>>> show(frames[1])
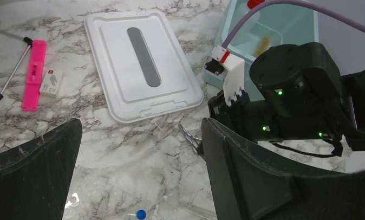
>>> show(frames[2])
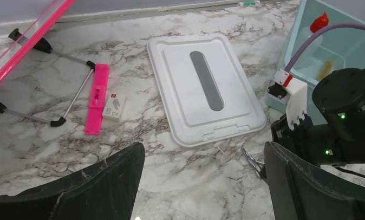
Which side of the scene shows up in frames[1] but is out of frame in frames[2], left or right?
right
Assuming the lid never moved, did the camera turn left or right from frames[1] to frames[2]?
left
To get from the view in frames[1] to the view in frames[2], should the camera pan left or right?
left
